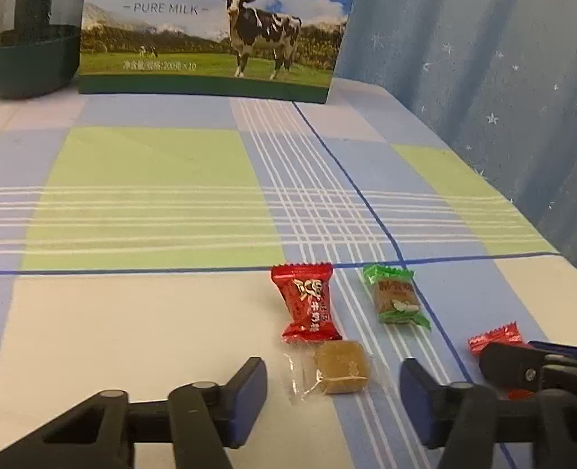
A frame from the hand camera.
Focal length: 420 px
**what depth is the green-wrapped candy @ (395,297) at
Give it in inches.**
Roughly 8.2 in.

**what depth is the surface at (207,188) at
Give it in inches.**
Roughly 10.9 in.

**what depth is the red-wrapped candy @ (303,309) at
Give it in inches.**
Roughly 7.3 in.

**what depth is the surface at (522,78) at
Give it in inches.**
Roughly 23.3 in.

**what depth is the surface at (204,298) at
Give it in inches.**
Roughly 7.8 in.

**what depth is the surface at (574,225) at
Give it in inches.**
Roughly 31.8 in.

